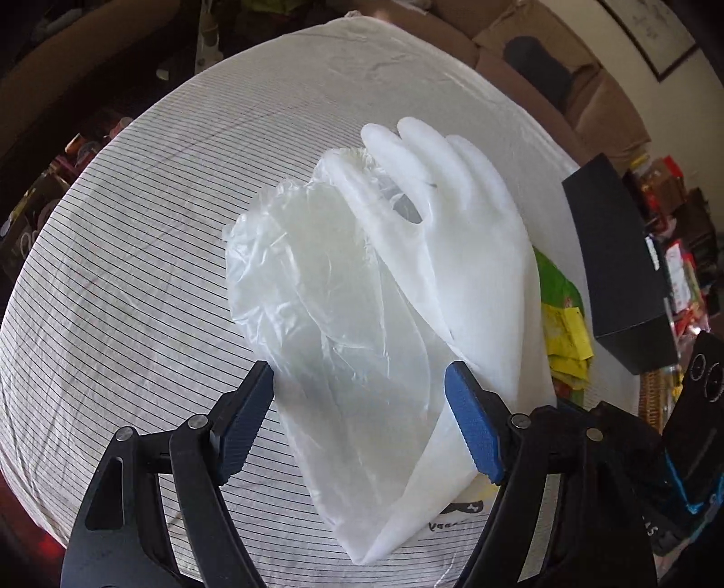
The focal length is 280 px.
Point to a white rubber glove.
(457, 253)
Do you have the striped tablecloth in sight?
yes
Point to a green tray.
not in frame
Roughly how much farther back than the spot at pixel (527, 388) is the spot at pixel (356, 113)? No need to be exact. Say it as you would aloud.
ten centimetres
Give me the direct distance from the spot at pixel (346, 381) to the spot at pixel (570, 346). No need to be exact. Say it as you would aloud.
twenty-one centimetres
